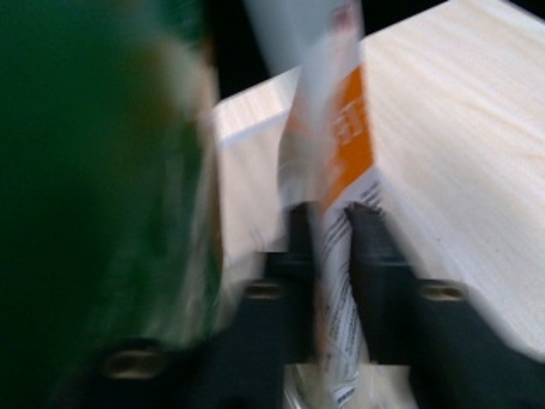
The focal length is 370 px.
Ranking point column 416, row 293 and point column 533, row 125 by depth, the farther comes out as point column 533, row 125.
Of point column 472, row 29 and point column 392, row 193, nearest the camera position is point column 392, row 193.
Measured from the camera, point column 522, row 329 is 7.5in away.
